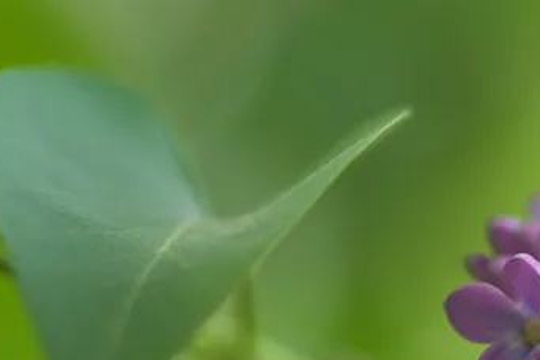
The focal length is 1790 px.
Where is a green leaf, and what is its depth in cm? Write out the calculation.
Pixel: (117, 230)
Opposite edges: (19, 69), (183, 346)
Size in the image = √((183 - 19)² + (346 - 69)²) = 322 px
Physical size ≈ 2.5 cm
Distance from the camera = focal length · physical size / size in the image = 1790 · 2.5 / 322 = 13.9 cm
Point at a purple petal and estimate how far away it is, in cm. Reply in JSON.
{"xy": [482, 313], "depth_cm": 15.0}
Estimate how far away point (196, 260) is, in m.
0.141
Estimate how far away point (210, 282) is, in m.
0.139
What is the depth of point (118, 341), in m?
0.132
